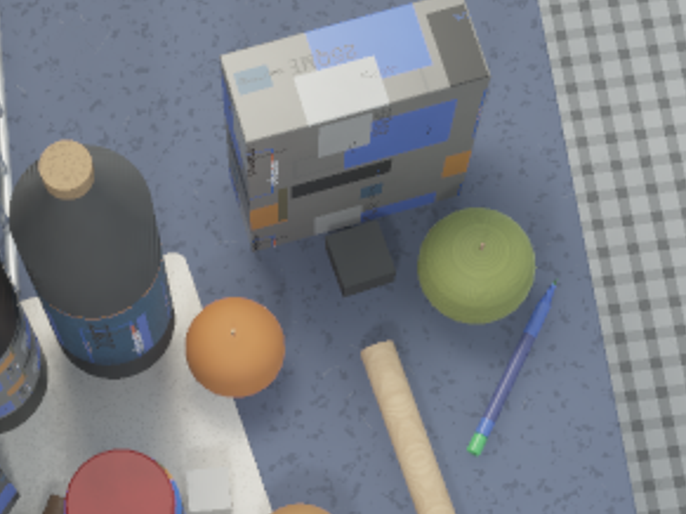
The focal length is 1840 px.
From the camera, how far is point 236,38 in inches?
55.09

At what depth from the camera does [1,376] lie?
1.182m

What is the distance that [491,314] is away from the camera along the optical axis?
1.287m

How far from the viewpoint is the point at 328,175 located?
4.076ft

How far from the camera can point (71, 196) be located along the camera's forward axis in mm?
1038

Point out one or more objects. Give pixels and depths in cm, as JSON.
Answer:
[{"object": "pen", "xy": [510, 373], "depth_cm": 131.3}]
